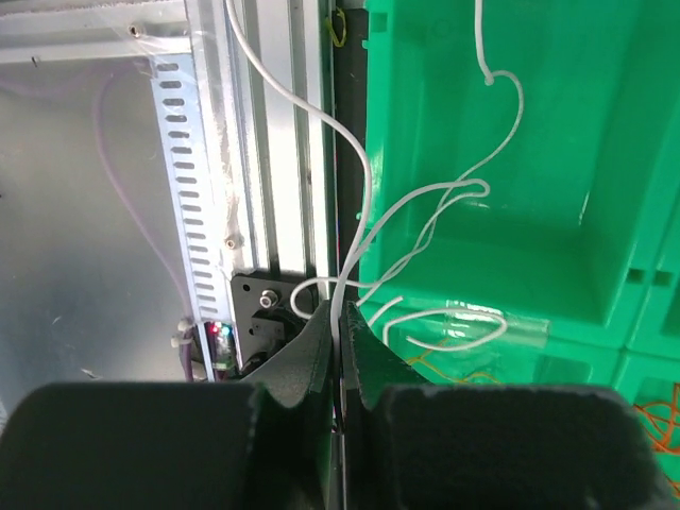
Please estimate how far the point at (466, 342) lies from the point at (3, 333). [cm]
Best guess: 54.6 cm.
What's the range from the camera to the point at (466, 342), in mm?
Roughly 194 mm.
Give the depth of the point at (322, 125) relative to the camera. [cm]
Approximately 25.9 cm.
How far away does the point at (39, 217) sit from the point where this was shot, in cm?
I'd say 38.6 cm.
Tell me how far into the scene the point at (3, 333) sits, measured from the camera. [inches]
The camera is 19.2 in from the point at (3, 333).
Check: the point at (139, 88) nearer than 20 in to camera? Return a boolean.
True
